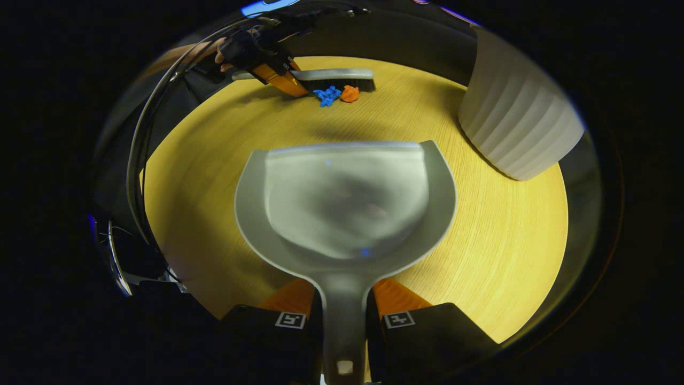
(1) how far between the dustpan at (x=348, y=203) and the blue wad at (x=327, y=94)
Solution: That's roughly 0.22 m.
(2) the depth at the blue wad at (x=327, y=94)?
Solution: 0.25 m, roughly.
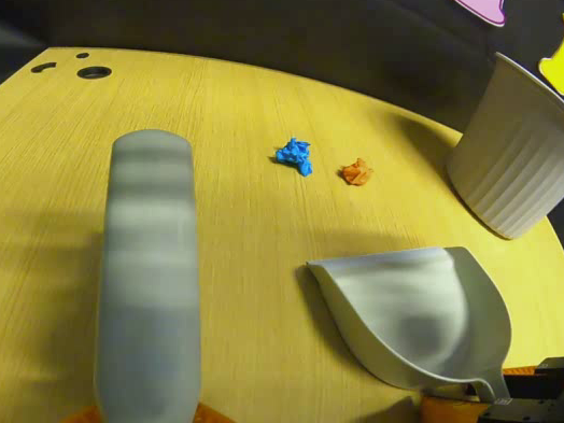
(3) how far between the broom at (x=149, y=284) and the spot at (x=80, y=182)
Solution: That's roughly 0.24 m.
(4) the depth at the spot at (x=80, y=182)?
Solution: 0.28 m, roughly.
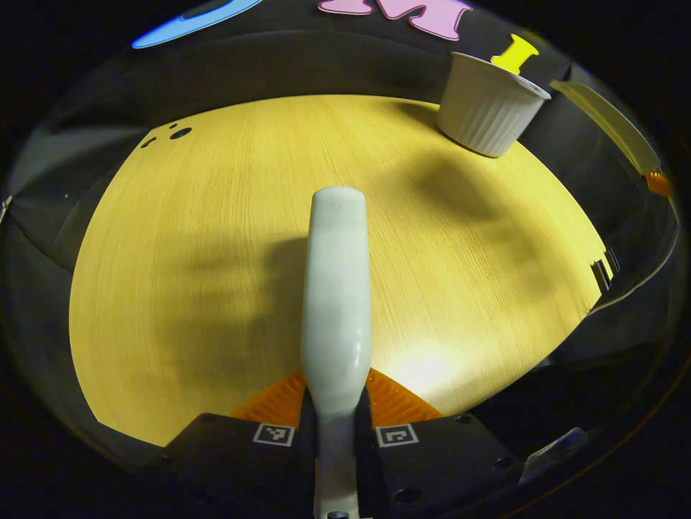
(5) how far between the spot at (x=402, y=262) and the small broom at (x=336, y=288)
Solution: That's roughly 0.13 m.
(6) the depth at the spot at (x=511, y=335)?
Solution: 0.20 m, roughly.
